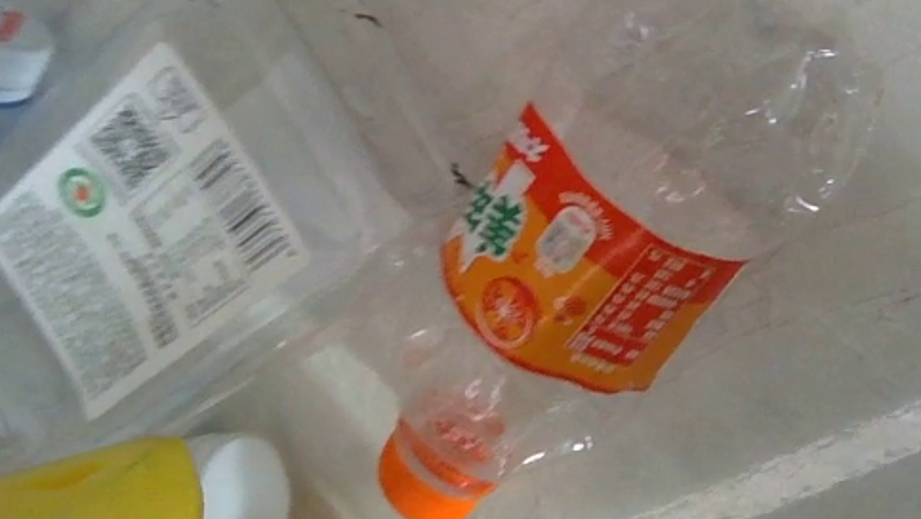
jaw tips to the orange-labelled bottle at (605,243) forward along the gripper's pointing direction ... 5.3 cm.
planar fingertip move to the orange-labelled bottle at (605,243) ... Right: 0.7 cm; up: 0.2 cm.
